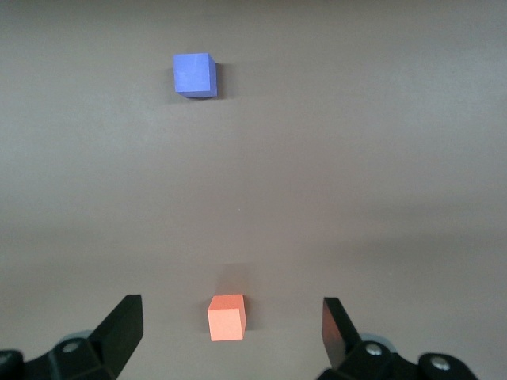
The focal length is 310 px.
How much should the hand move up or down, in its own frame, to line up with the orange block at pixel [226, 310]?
208 millimetres down.
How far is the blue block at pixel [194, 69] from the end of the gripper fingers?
435 millimetres.
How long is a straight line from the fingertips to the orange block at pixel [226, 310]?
437 millimetres.
